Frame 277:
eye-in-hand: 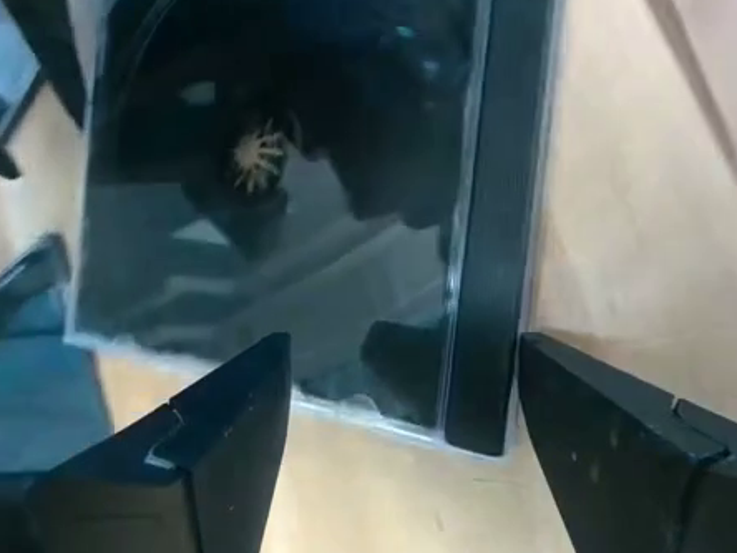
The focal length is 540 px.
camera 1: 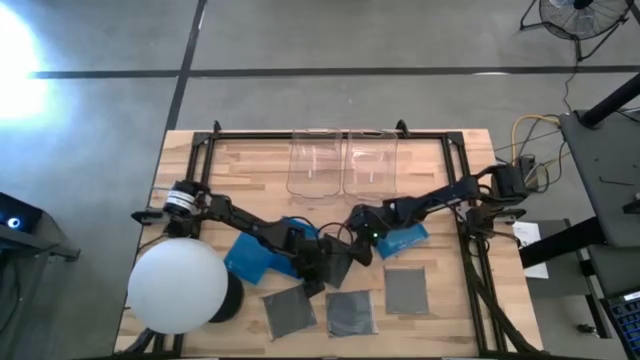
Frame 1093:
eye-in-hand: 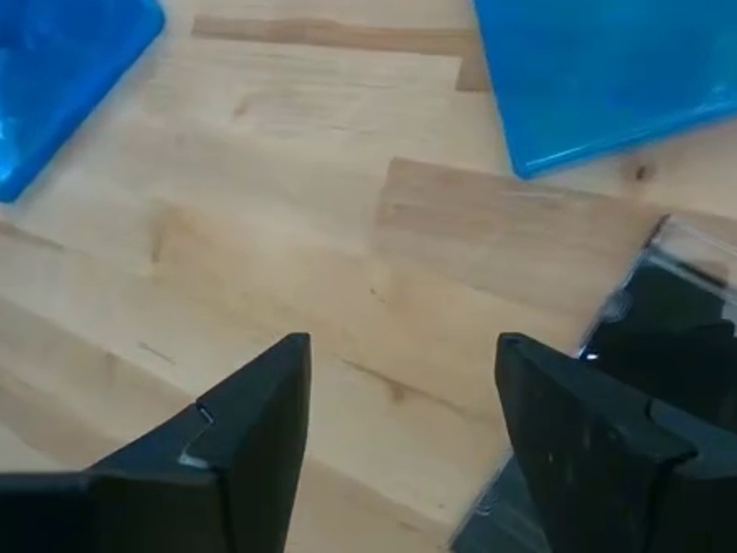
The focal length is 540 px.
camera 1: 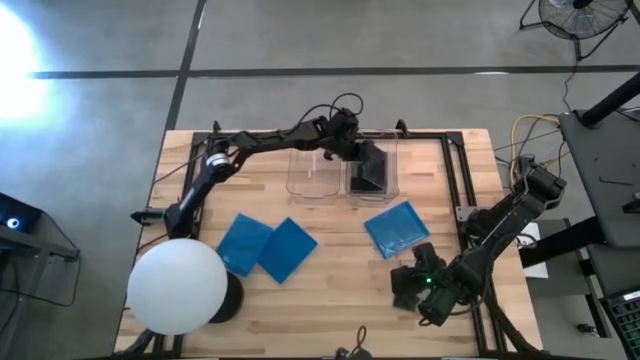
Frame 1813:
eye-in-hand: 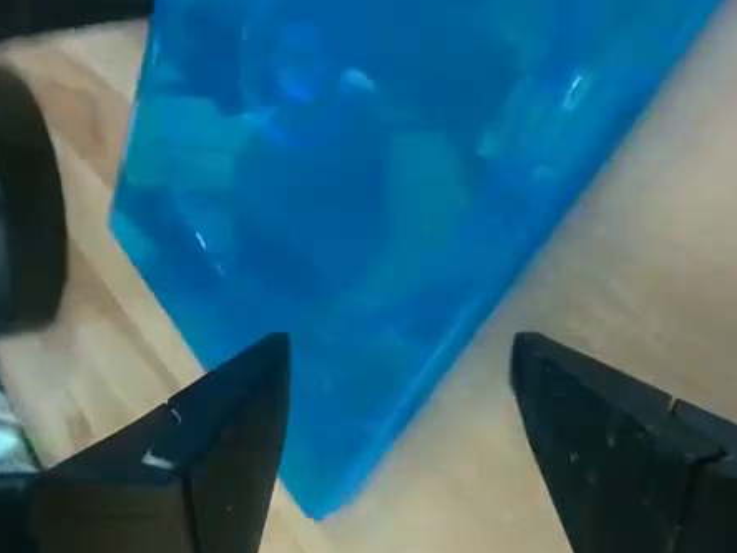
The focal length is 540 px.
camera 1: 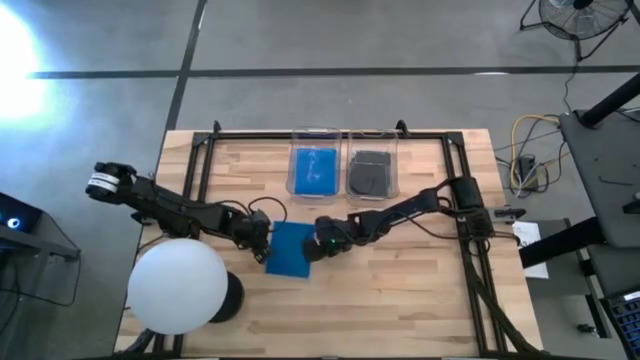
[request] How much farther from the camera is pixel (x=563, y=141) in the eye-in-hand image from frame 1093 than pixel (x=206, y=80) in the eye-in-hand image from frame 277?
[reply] 46 millimeters
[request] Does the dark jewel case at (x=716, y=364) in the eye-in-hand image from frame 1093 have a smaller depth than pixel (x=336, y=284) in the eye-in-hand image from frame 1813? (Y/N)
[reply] N
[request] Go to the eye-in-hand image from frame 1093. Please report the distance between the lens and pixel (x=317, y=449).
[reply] 239 millimeters
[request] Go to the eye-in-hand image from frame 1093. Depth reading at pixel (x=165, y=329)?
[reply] 286 millimeters
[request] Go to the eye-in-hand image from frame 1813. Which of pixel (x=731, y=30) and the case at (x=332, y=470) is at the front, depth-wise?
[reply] Pixel (x=731, y=30)
